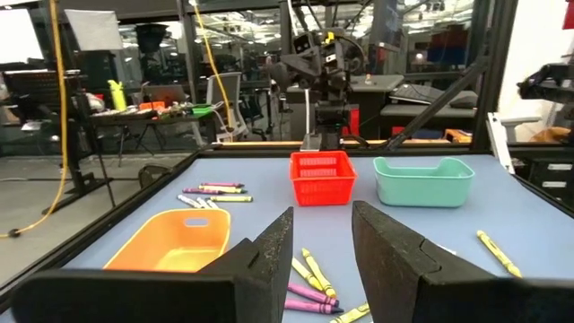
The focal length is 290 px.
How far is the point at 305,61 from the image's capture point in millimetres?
544

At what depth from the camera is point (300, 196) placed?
1.629ft

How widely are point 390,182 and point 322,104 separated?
293 millimetres

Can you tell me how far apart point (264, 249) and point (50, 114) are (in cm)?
262.4

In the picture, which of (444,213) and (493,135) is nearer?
(444,213)

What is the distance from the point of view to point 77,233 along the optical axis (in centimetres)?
42.8

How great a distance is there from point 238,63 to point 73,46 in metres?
1.769

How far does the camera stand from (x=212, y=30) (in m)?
3.447

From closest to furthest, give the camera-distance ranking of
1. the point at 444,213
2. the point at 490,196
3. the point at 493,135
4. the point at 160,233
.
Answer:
the point at 160,233
the point at 444,213
the point at 490,196
the point at 493,135

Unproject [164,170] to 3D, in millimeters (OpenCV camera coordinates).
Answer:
(-282, 13, 654)

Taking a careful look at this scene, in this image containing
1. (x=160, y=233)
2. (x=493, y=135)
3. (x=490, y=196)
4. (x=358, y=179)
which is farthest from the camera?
(x=493, y=135)

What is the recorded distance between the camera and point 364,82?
1.127 meters

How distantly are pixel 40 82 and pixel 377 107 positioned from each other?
7.423 feet

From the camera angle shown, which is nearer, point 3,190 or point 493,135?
point 493,135

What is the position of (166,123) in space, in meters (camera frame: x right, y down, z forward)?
(-0.884, -0.294, 2.077)

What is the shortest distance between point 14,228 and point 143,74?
2.056 metres

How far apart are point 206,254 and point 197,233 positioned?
0.100ft

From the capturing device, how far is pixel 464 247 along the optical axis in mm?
377

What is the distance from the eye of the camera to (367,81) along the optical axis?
111.3cm

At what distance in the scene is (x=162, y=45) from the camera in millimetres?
3410

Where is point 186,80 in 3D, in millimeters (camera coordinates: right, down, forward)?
(-1251, -1026, 3530)

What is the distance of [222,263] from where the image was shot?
2.40 inches

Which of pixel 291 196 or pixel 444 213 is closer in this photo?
pixel 444 213
